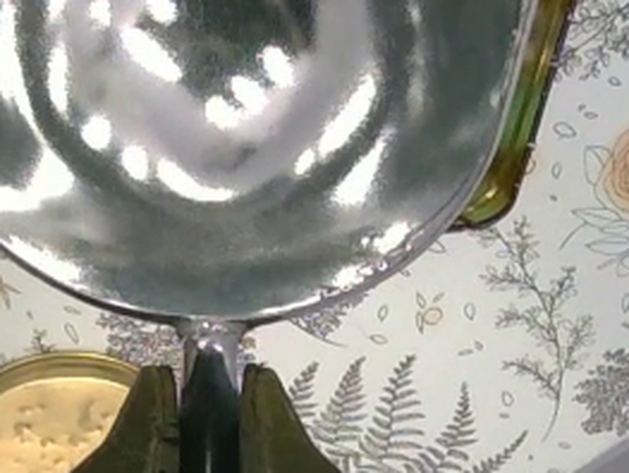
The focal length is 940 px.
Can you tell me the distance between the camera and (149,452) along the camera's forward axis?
0.336 ft

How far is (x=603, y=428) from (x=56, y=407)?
228 millimetres

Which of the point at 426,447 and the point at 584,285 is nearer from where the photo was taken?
the point at 584,285

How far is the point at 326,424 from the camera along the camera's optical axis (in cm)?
36.9

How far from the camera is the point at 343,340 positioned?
347 mm

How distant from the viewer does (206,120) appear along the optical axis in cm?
10.5

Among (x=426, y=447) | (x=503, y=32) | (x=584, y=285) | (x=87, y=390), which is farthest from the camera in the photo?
(x=426, y=447)

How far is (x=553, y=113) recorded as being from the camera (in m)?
0.31

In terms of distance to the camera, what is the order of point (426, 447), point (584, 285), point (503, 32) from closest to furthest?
point (503, 32) → point (584, 285) → point (426, 447)

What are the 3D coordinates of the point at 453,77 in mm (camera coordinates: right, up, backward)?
(15, 17, -105)

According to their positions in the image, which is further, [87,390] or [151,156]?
[87,390]

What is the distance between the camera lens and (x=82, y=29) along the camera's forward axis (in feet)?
0.32

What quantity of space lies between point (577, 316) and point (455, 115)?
275 mm

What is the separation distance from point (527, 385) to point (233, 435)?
0.28 metres

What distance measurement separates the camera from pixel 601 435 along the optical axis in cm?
40.6

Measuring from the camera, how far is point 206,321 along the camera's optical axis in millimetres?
110

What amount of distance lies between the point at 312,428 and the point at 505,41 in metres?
0.28

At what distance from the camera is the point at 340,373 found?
0.36 metres

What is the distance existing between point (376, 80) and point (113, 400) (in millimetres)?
244

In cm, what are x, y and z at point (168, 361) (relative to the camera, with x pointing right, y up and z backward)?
(-5.3, -4.5, -33.6)

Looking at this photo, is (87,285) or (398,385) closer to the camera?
(87,285)

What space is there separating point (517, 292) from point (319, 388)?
0.08 meters

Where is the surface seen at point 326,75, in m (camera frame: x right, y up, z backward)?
(0.001, 0.018, -0.106)
